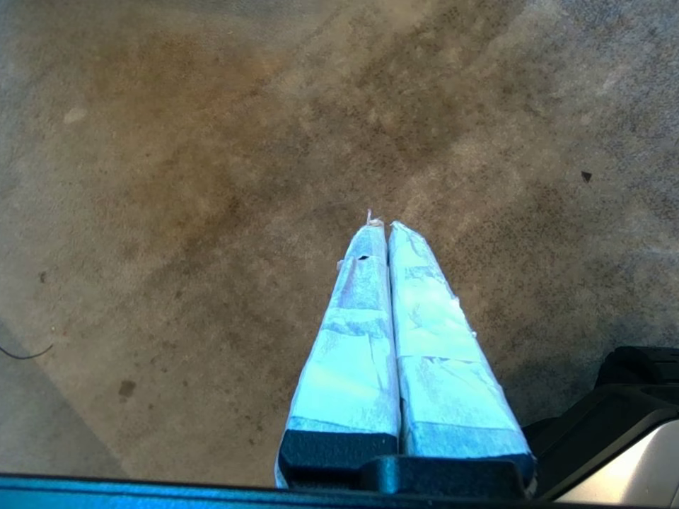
### For this image, determine the depth of the point at (399,81).
Roughly 55.1 cm from the viewpoint.

### Any idea how far the point at (306,175) is from the point at (672,337)?
~49.3 cm

### depth from camera for the point at (27,317)
Maybe 57.1 cm.

### Is the point at (554,353) out past 120 cm from the camera?
no

### What's the depth to the point at (672,337)?
The point at (672,337) sits about 55.3 cm away.

### Guess how far the point at (199,412) is from the lens.
Somewhere near 56.8 cm.

### From the camera's point of view, is the point at (56,411) more than 100 cm away?
no

